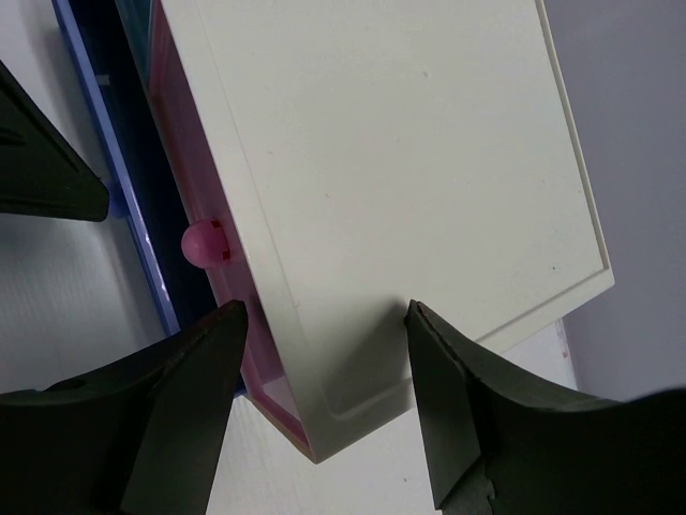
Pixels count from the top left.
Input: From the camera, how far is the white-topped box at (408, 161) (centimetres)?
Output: 15.2 cm or so.
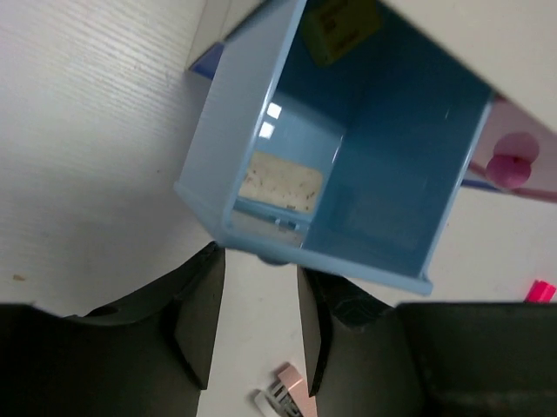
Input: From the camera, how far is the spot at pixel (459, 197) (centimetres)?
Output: 34.0 cm or so.
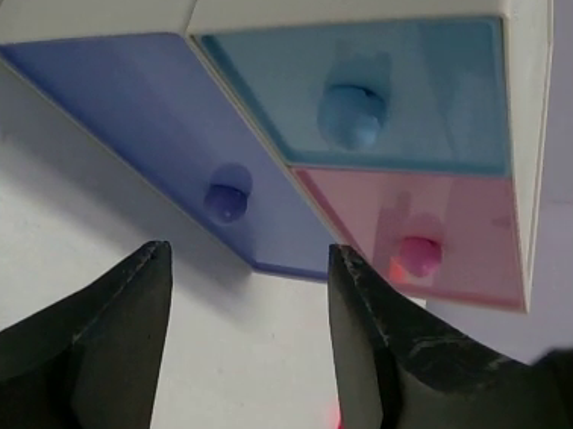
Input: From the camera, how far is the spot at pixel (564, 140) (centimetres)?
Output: 78.8 cm or so.
